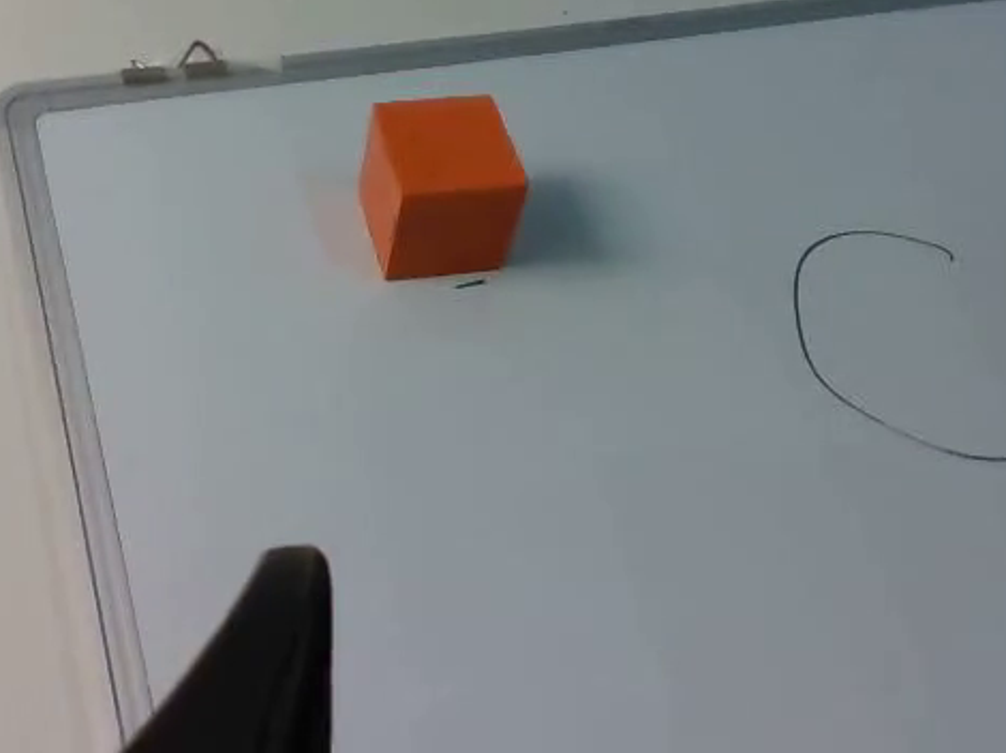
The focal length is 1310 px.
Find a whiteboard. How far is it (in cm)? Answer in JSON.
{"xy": [585, 486], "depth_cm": 46.1}
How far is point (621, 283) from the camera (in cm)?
52.3
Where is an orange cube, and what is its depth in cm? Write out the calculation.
Pixel: (441, 180)
Opposite edges: (435, 100), (450, 273)
Span in pixels = √((450 - 435)² + (273 - 100)²) = 174 px
True span ≈ 6.7 cm
Depth = focal length × true span / span in pixels = 1310 × 6.7 / 174 = 50.4 cm
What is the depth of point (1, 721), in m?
0.389
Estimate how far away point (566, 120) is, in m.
0.581
